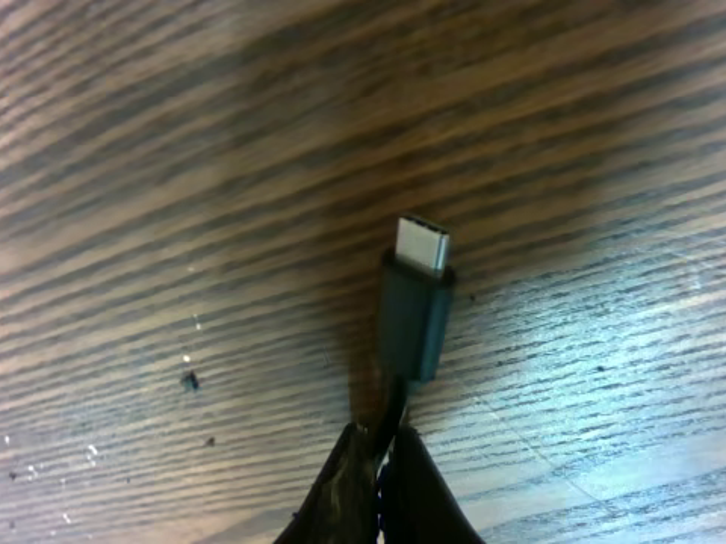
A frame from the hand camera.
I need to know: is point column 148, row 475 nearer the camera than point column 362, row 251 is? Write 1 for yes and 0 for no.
0
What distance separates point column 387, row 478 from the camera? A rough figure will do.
approximately 8 centimeters
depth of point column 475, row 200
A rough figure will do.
approximately 7 centimeters
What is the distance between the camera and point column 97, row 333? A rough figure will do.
approximately 10 centimeters
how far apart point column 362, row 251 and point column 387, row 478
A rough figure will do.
approximately 4 centimeters
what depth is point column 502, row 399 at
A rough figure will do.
approximately 9 centimeters
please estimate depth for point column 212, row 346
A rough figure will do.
approximately 10 centimeters
